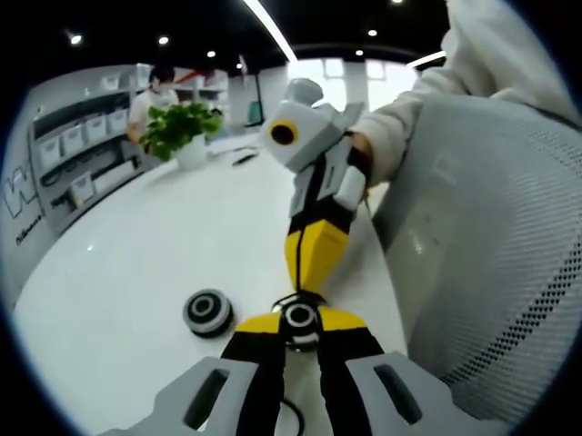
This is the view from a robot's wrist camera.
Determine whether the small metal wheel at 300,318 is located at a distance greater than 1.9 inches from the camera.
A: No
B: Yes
B
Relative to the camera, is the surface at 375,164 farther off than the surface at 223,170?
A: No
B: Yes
A
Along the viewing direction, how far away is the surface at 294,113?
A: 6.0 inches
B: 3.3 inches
A
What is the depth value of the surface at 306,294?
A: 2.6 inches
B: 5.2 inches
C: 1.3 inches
B
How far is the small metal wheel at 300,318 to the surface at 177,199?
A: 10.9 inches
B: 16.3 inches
B
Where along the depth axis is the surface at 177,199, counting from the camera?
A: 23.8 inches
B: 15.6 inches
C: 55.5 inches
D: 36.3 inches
B
